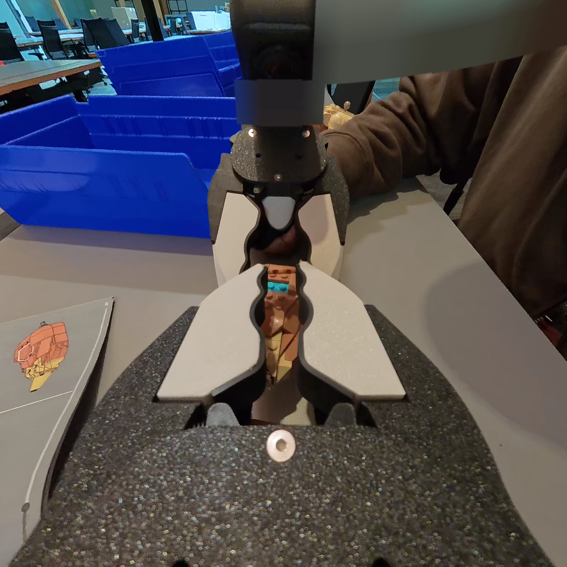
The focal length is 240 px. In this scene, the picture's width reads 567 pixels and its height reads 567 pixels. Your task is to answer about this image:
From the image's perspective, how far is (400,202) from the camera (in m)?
0.344

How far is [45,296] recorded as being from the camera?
23.4 centimetres

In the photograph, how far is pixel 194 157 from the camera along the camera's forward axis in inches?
16.07

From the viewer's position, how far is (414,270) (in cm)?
25.2

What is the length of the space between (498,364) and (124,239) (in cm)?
39.6

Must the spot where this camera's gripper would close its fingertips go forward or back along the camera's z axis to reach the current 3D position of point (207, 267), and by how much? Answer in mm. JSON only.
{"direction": "forward", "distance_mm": 115}

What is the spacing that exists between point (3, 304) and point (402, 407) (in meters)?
0.341

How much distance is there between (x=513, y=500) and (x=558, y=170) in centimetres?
24.8

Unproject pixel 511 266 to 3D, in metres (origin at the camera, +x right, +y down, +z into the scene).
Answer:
(0.228, -0.017, 0.238)

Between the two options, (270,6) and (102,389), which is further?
(102,389)

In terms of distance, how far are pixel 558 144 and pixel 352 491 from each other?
0.992 feet

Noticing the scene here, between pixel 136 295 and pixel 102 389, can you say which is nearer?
pixel 102 389

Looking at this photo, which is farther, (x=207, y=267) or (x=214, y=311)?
(x=207, y=267)

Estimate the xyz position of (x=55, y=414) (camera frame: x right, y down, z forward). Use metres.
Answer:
(-0.139, 0.080, 0.145)

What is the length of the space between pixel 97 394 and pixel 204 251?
0.163 meters

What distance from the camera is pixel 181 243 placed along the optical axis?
0.942ft

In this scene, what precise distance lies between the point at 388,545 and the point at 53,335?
0.267 meters

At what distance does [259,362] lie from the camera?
72mm

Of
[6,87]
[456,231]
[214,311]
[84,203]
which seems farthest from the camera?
[6,87]

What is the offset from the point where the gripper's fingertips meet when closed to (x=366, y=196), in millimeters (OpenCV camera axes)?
(123, -119, 206)

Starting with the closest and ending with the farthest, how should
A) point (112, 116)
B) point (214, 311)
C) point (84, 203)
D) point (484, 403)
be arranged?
point (214, 311), point (484, 403), point (84, 203), point (112, 116)

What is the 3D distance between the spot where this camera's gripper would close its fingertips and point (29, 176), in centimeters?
30.0

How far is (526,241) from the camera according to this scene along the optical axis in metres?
0.220

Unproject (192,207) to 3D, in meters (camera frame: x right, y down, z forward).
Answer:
(-0.098, -0.082, 0.256)

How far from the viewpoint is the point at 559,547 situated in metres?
0.120

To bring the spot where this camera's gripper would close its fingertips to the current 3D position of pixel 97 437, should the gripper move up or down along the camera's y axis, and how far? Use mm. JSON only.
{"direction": "down", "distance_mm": 45}

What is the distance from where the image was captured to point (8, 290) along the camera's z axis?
240 mm
